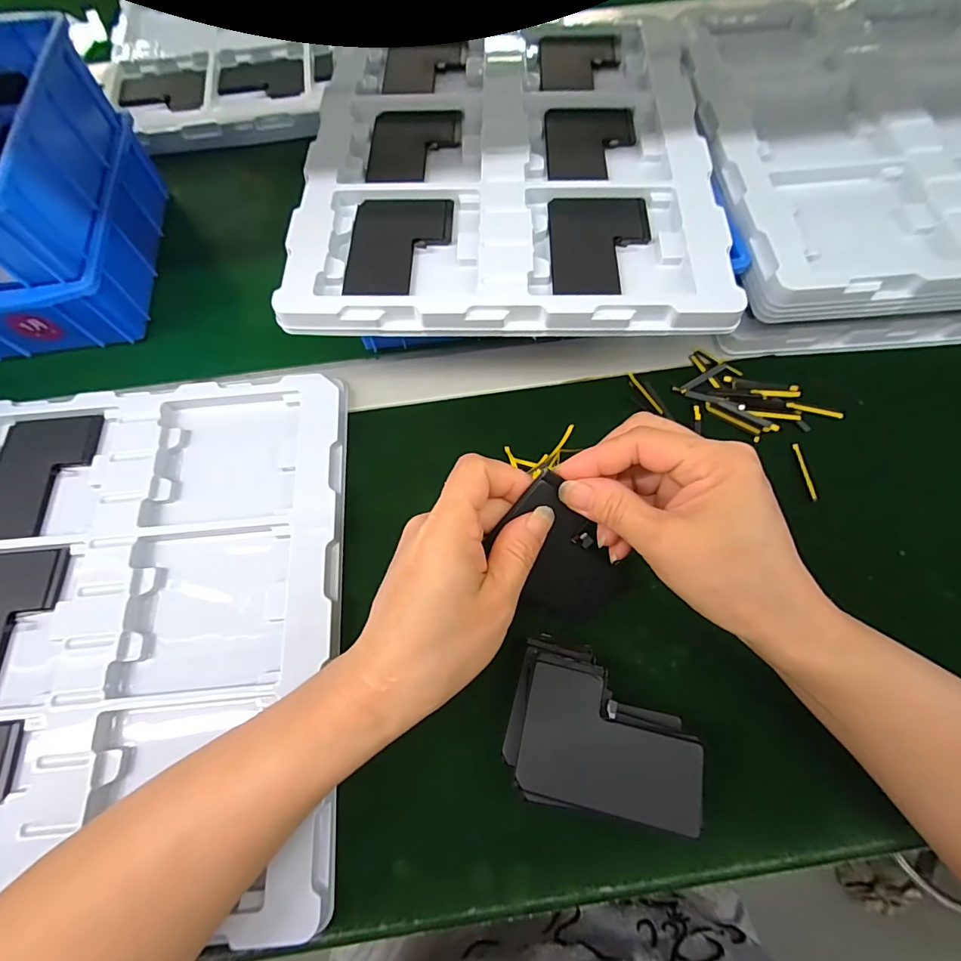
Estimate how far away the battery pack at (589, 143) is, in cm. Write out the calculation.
Opposite edges: (545, 141), (636, 141)
Real size ≈ 6.8 cm
Apparent size = 636 - 545 = 91 px
Focal length ≈ 460 px
Distance = focal length * real size / apparent size = 460 * 6.8 / 91 = 34.4 cm
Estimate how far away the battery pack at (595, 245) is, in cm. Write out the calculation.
Opposite edges: (549, 241), (649, 241)
Real size ≈ 6.6 cm
Apparent size = 649 - 549 = 100 px
Distance = focal length * real size / apparent size = 460 * 6.6 / 100 = 30.4 cm
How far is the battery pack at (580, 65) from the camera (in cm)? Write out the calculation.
Opposite edges: (538, 62), (619, 62)
Real size ≈ 6.7 cm
Apparent size = 619 - 538 = 81 px
Distance = focal length * real size / apparent size = 460 * 6.7 / 81 = 38.0 cm
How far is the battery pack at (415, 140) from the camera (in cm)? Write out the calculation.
Opposite edges: (370, 145), (460, 145)
Real size ≈ 6.7 cm
Apparent size = 460 - 370 = 90 px
Distance = focal length * real size / apparent size = 460 * 6.7 / 90 = 34.2 cm
